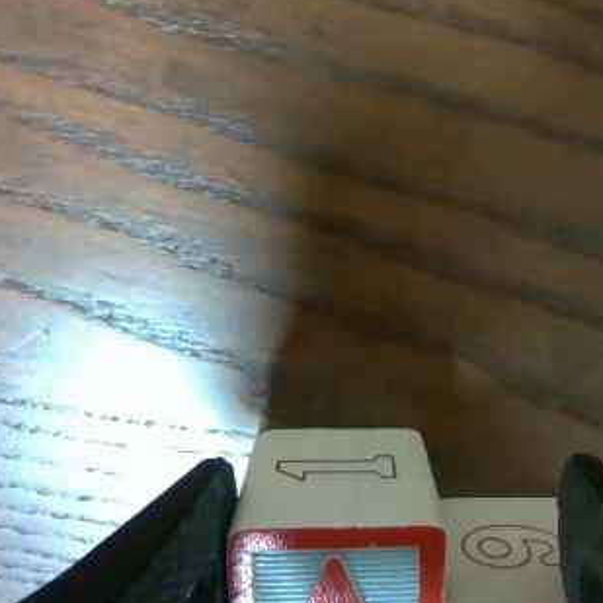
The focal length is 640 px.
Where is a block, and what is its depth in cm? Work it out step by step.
Location: (338, 529)
Opposite edges: (233, 528), (442, 528)
Size in pixels = 442 - 233 = 209 px
Physical size ≈ 2.9 cm
Distance from the camera = focal length * physical size / size in pixels = 640 * 2.9 / 209 = 8.9 cm
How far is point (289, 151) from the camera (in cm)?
10.3
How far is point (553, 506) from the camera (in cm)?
11.5
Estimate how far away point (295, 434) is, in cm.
10.8
